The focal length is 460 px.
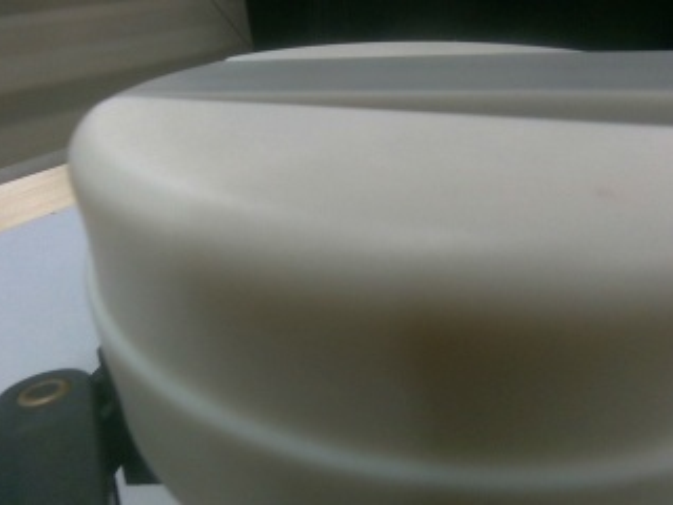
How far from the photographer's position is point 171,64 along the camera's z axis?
1.392m

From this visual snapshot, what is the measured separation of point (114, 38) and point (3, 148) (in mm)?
400

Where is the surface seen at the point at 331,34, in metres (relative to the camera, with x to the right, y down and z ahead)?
(-0.012, -0.565, 1.185)

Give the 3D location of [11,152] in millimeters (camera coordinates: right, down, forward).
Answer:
(-828, -255, 1210)

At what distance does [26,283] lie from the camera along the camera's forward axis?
0.209m

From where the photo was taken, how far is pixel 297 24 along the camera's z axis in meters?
1.225

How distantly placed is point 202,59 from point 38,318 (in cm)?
144.2

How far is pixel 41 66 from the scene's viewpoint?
3.841 feet

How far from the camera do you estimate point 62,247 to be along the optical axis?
0.229m

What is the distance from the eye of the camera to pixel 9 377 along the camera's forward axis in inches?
6.63

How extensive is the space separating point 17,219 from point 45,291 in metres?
0.117

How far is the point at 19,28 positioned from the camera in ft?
3.640

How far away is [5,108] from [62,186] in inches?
42.68

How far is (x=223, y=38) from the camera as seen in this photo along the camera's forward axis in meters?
1.472

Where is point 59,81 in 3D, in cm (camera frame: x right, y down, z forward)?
(-71.0, -44.2, 121.2)

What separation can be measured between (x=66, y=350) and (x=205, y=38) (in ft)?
4.791

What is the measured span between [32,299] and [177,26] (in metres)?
1.379

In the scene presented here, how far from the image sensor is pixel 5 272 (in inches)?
8.43
